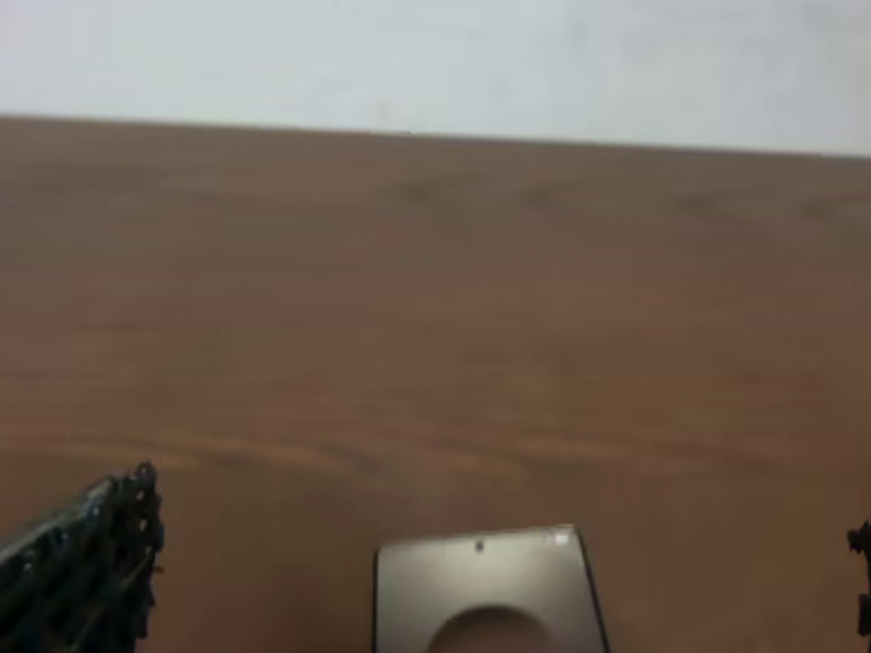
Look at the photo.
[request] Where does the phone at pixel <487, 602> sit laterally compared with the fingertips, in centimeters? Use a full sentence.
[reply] The sideways correction needed to align the end effector with the phone at pixel <487, 602> is 1.3 cm to the left.
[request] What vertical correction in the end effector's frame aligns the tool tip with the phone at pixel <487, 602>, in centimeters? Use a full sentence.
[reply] The up/down offset of the phone at pixel <487, 602> from the tool axis, in the end effector's frame, is 15.2 cm down.
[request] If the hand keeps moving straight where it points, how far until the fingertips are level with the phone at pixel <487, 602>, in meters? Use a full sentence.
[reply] The approach-axis offset between the TCP and the phone at pixel <487, 602> is 0.113 m.
